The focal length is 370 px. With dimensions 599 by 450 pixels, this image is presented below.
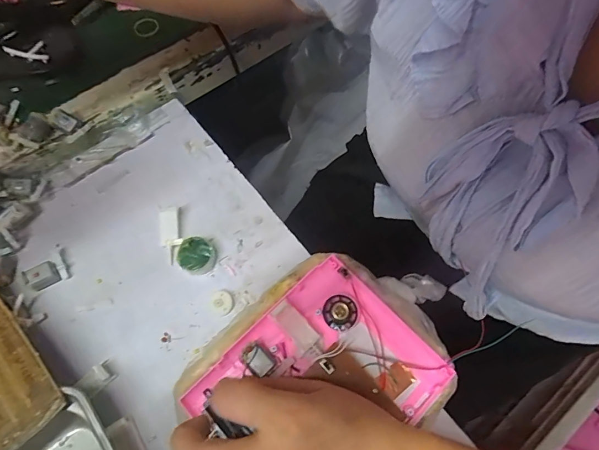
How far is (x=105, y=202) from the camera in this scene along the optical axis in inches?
15.14

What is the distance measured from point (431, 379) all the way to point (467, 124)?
0.622ft

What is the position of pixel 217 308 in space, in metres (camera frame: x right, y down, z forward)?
(-0.074, 0.076, 0.339)

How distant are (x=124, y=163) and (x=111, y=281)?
0.421 ft

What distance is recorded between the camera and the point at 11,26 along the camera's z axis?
472 millimetres

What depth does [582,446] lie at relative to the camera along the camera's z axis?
0.568 metres

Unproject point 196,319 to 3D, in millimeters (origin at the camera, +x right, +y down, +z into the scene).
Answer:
(-92, 86, 337)

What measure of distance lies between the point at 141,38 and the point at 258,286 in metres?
0.354

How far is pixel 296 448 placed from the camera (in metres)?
0.196

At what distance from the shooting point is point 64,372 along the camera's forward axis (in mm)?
318

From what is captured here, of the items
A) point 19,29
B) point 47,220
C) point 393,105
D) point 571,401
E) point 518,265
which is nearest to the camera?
point 518,265

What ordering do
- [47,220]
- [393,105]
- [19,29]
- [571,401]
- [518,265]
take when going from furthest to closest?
[571,401]
[19,29]
[47,220]
[393,105]
[518,265]

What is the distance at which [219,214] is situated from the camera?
38.0 centimetres

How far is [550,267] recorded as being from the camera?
0.781 ft

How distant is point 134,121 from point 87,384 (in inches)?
10.52

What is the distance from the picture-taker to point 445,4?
19.2 cm

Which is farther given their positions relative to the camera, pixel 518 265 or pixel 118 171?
pixel 118 171

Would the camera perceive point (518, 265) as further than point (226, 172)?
No

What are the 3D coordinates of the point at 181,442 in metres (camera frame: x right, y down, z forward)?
(-0.064, 0.118, 0.201)

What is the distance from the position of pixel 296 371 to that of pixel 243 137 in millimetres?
758

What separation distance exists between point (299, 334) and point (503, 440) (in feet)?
1.924

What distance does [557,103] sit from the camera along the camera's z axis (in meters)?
0.185

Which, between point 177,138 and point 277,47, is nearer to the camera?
point 177,138
